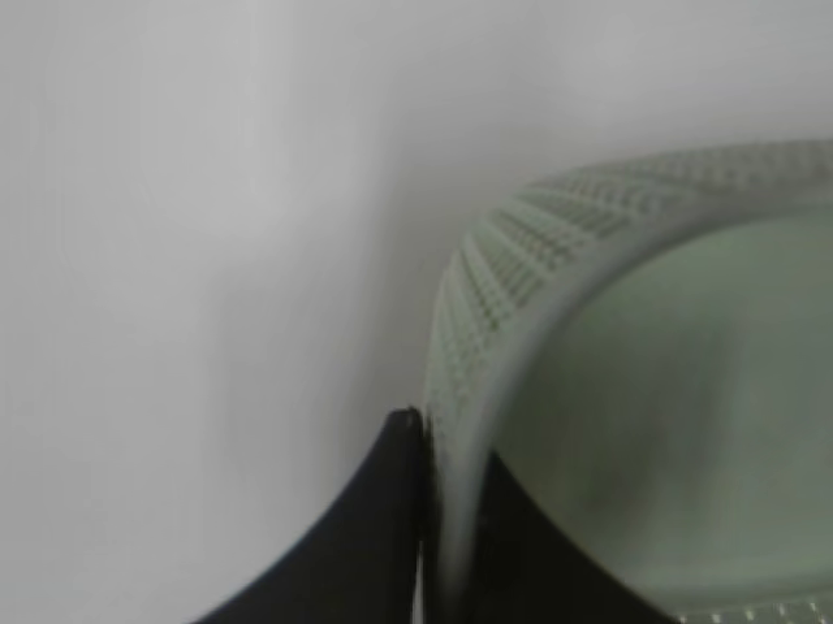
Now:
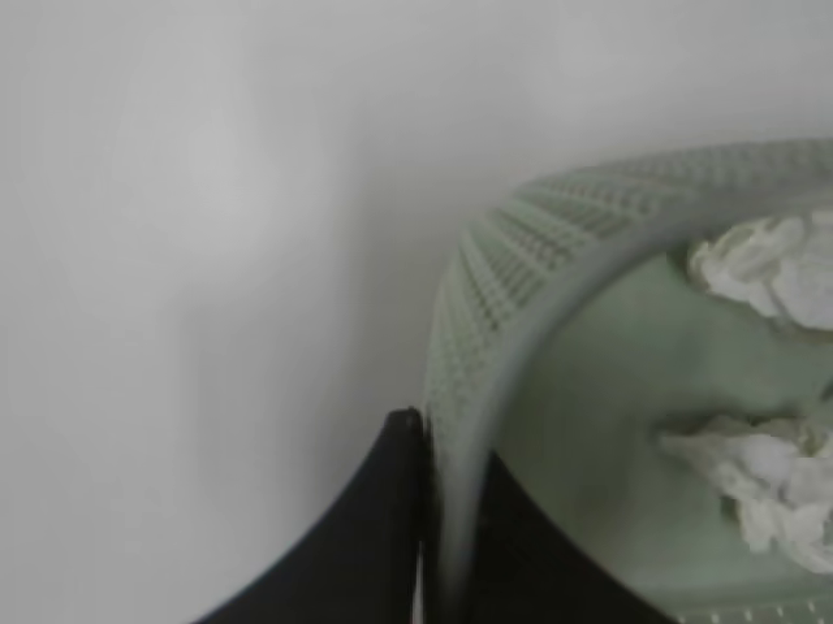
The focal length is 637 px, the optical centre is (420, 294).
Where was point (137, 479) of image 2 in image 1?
[234, 455]
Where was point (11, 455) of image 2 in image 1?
[117, 416]
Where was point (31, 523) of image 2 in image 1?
[127, 483]
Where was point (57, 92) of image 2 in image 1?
[213, 63]
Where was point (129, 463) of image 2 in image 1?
[229, 439]
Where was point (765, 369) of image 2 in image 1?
out of view
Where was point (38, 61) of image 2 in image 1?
[198, 28]
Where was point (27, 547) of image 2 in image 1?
[120, 506]
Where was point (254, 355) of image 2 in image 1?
[365, 351]
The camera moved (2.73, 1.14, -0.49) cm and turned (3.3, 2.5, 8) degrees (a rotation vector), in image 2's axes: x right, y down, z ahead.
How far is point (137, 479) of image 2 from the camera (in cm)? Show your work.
Match in image 1: (234, 455)
Lens distortion: small
Without the rotation = (234, 455) rotated by (-3.3, -2.5, -8) degrees = (228, 524)
Disparity in x = 228 - 137 = 91 px
Pixels from centre = 228 - 420 = -192 px
Depth = (focal length × move right - pixels from centre × move ahead) / disparity = (637 × 2.73 - (-192) × (-0.49)) / 91 = (1739.01 - 94.08) / 91 = 1644.93 / 91 = 18.1 cm
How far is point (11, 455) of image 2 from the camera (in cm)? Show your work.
Match in image 1: (117, 416)
Lens distortion: small
Without the rotation = (117, 416) rotated by (-3.3, -2.5, -8) degrees = (101, 502)
Disparity in x = 101 - 11 = 90 px
Pixels from centre = 101 - 420 = -319 px
Depth = (focal length × move right - pixels from centre × move ahead) / disparity = (637 × 2.73 - (-319) × (-0.49)) / 90 = (1739.01 - 156.31) / 90 = 1582.7 / 90 = 17.6 cm
